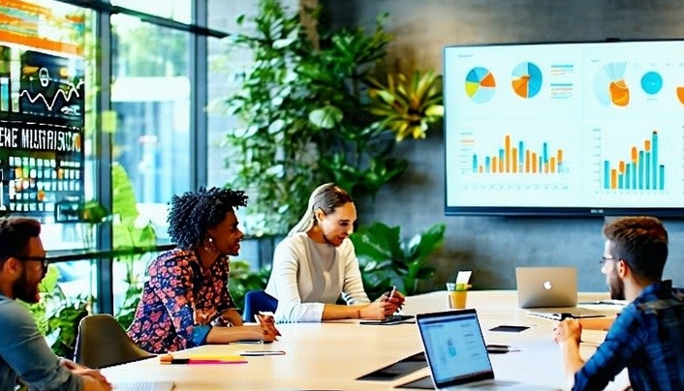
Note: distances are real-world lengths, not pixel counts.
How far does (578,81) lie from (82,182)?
12.4 ft

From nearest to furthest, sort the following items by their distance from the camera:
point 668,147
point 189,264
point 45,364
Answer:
point 45,364
point 189,264
point 668,147

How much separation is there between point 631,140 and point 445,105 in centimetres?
145

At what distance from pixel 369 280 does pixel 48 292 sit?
295 centimetres

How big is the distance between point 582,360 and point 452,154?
6.54 metres

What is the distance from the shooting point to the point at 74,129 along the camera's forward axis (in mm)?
8457

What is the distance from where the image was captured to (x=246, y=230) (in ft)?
33.9

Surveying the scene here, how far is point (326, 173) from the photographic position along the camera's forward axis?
1071cm

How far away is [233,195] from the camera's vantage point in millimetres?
5801

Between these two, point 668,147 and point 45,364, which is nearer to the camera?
point 45,364

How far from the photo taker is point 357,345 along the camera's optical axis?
521cm

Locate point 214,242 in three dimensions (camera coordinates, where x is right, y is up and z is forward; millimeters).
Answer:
(-523, -195, 5729)

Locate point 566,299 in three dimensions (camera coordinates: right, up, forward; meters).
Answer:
(1.08, -0.50, 6.55)

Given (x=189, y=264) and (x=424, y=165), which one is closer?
(x=189, y=264)

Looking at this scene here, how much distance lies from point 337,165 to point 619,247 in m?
6.80

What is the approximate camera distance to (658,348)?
3.68 meters

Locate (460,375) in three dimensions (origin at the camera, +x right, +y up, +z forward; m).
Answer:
(0.35, -0.54, 4.09)

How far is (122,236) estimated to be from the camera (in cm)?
882

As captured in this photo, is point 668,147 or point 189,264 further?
point 668,147

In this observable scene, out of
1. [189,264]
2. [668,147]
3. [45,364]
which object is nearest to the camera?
[45,364]

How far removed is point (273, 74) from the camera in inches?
399

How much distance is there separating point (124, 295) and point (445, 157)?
2986mm

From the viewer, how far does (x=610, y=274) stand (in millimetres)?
4676
